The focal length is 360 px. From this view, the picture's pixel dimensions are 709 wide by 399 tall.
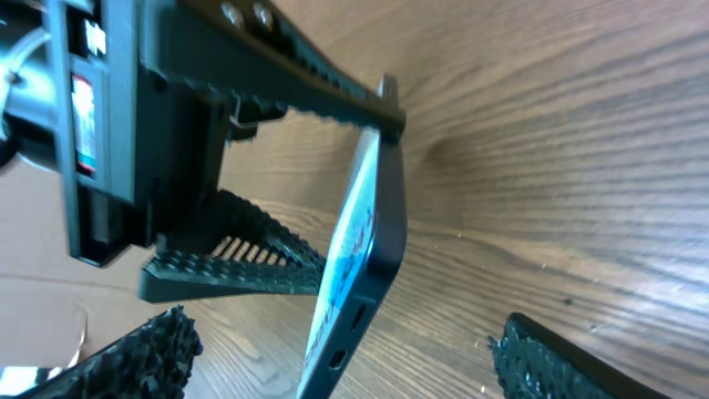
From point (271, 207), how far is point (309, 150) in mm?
93

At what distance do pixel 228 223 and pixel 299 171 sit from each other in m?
0.25

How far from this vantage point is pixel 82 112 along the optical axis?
0.347 feet

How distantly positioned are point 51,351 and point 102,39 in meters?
0.77

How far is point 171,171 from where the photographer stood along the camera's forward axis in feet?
0.48

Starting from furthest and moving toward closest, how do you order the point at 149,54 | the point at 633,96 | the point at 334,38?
the point at 334,38 → the point at 633,96 → the point at 149,54

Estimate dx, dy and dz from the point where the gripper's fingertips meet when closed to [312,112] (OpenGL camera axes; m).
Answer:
(-0.012, 0.061, -0.016)

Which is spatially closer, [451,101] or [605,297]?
[605,297]

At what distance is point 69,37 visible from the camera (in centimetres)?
9.7

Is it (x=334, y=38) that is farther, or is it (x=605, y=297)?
(x=334, y=38)

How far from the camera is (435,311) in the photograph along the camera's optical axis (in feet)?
0.76

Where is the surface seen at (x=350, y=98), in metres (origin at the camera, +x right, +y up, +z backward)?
(0.000, 0.031, -0.114)

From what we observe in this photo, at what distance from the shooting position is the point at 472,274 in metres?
0.22

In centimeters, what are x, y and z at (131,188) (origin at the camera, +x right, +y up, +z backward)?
(-7.2, 0.3, -11.7)

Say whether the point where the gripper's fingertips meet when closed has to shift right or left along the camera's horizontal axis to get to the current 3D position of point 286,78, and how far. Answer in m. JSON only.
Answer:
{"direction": "left", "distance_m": 0.019}

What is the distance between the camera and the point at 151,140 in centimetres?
11.5

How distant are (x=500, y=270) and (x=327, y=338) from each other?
0.15 meters

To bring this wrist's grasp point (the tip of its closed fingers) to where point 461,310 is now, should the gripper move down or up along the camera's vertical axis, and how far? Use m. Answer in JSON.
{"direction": "down", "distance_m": 0.034}

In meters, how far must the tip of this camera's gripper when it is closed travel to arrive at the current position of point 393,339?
0.17

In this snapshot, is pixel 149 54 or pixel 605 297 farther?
pixel 605 297

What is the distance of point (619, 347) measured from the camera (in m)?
0.15

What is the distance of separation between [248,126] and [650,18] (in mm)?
218

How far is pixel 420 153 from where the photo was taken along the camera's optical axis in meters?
0.28

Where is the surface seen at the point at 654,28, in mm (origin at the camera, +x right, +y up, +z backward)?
(150, 84, -177)

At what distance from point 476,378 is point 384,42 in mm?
301

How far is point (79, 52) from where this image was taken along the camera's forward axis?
0.323ft

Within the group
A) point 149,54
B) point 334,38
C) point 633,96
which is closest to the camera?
point 149,54
